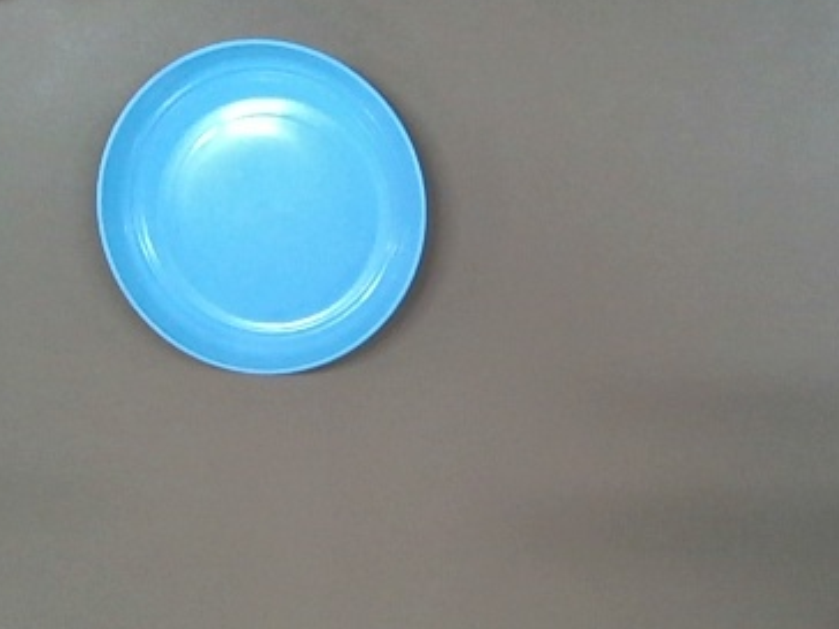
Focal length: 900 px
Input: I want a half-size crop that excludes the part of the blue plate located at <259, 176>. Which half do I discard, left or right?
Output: Left.
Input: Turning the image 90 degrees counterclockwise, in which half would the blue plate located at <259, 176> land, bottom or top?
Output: Bottom.
